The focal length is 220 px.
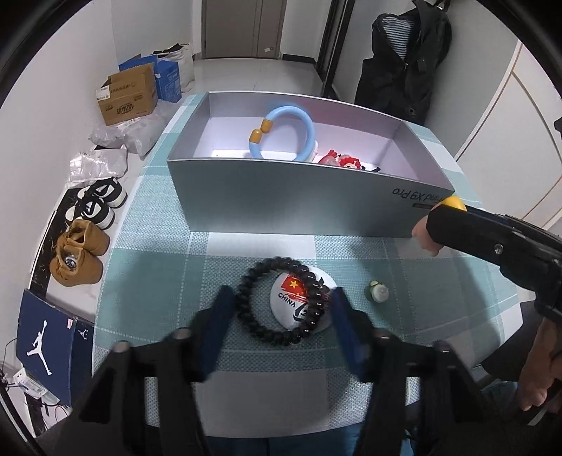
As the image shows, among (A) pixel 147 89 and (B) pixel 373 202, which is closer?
(B) pixel 373 202

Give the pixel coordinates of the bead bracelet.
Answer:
(281, 301)

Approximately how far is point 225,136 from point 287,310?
0.159 m

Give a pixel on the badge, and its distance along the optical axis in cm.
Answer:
(299, 304), 12.2 cm

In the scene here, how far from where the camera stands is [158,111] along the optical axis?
0.781 meters

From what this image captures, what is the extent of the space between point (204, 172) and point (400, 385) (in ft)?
0.393

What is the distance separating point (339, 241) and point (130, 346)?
144 mm

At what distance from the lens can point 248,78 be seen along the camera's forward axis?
52.46 inches

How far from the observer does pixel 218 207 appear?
12.4 centimetres

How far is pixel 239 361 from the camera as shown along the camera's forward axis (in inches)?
4.17

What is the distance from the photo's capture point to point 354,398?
0.323 feet

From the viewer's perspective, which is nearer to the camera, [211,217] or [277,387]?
[277,387]

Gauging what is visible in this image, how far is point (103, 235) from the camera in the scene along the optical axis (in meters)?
0.535

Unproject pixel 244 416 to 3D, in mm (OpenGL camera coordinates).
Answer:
(-20, -98, -89)

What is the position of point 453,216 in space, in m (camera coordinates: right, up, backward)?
(0.079, 0.010, -0.076)

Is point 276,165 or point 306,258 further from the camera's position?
point 306,258

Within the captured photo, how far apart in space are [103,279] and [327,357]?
0.522 ft

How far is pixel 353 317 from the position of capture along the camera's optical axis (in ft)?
0.279

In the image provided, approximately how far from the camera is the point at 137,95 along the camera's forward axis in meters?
0.632
